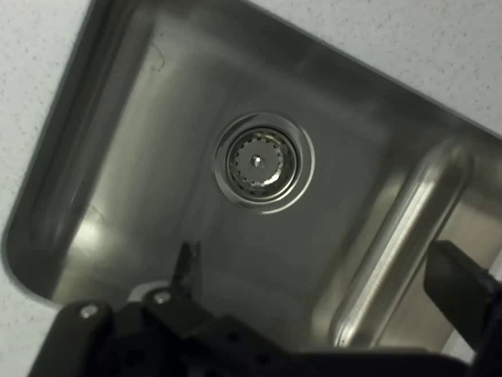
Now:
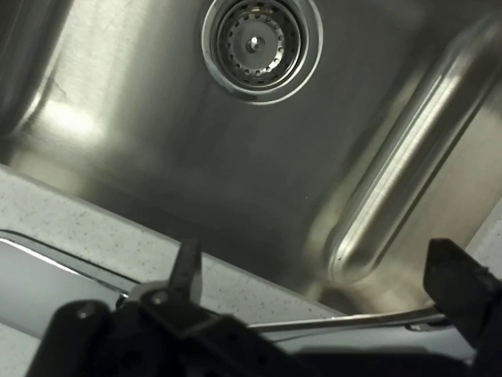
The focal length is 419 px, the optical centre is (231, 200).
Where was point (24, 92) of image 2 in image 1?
[71, 220]
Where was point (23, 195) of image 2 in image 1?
hidden
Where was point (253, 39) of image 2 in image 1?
[256, 158]
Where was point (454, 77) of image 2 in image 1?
[430, 182]
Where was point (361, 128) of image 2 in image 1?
[353, 227]
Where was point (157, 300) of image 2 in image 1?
on the gripper
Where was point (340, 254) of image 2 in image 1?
[343, 337]
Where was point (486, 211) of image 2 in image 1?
hidden
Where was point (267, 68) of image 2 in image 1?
[269, 179]
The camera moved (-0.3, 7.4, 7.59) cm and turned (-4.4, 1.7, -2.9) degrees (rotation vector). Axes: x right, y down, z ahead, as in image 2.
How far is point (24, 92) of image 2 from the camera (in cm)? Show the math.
Match in image 1: (71, 220)
Lens distortion: small
Corrected for the turn = (71, 220) rotated by (4.4, -1.7, 2.9) degrees = (57, 179)
Disparity in y = 179 - 92 = 87 px
Pixels from centre = 179 - 200 = -21 px
Depth = (focal length * move down - pixels from centre * move ahead) / disparity = (419 * 7.4 - (-21) * 7.59) / 87 = (3100.6 - (-159.39)) / 87 = 3259.99 / 87 = 37.5 cm
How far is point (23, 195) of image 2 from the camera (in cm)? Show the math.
Match in image 1: hidden, so can't triangulate
Depth by eye: about 26.0 cm
